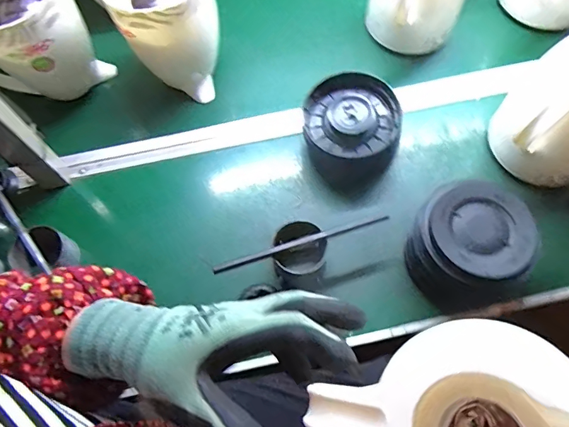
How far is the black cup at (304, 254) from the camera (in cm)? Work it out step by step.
Opposite edges: (299, 220), (299, 276)
Physical size ≈ 7.1 cm
Size in pixels = 276 - 220 = 56 px
Focal length ≈ 440 px
Distance = focal length × physical size / size in pixels = 440 × 7.1 / 56 = 55.8 cm
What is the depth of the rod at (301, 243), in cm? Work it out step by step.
Opposite edges: (213, 270), (384, 216)
Physical size ≈ 22.0 cm
Size in pixels = √((384 - 213)² + (270 - 216)²) = 179 px
Distance = focal length × physical size / size in pixels = 440 × 22.0 / 179 = 54.1 cm
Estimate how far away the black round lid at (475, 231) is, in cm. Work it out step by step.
Opposite edges: (411, 231), (538, 232)
Physical size ≈ 15.3 cm
Size in pixels = √((538 - 411)² + (232 - 231)²) = 127 px
Distance = focal length × physical size / size in pixels = 440 × 15.3 / 127 = 53.0 cm
